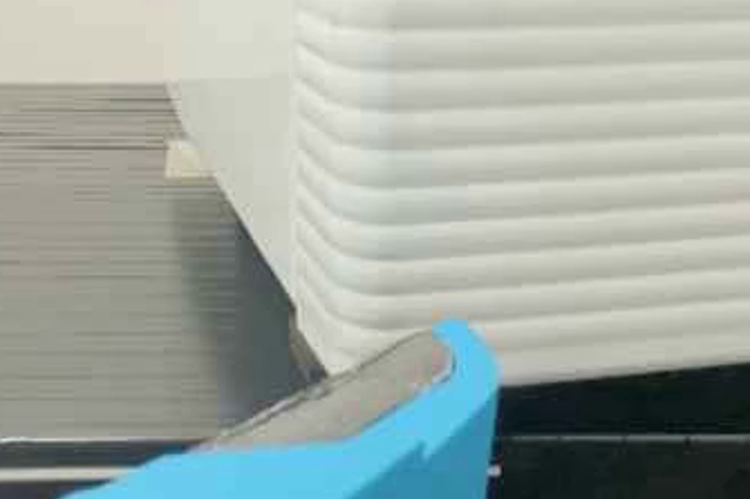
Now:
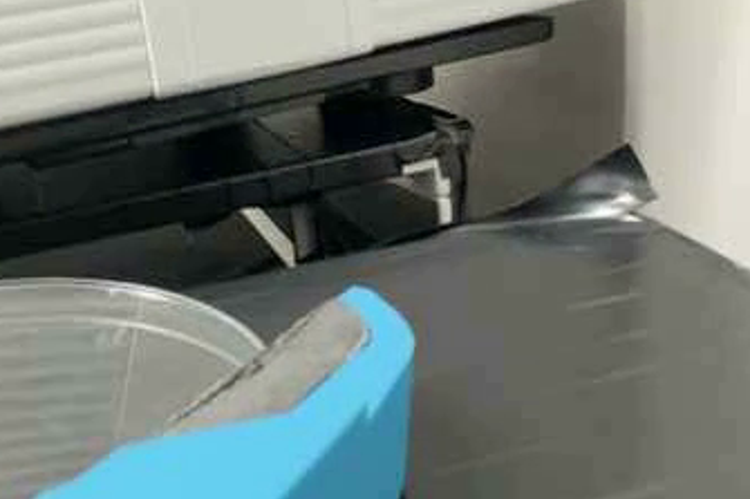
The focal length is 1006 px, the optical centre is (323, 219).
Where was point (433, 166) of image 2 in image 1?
out of view
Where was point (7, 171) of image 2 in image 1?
hidden
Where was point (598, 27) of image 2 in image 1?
out of view
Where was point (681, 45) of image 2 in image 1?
out of view
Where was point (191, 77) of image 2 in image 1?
out of view
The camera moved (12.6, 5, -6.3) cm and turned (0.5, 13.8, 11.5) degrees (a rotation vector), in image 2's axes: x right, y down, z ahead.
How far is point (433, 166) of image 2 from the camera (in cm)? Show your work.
Match in image 1: out of view, so can't triangulate
Depth ≈ 39.3 cm
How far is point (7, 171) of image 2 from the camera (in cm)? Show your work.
Match in image 1: hidden, so can't triangulate
Depth ≈ 38.7 cm
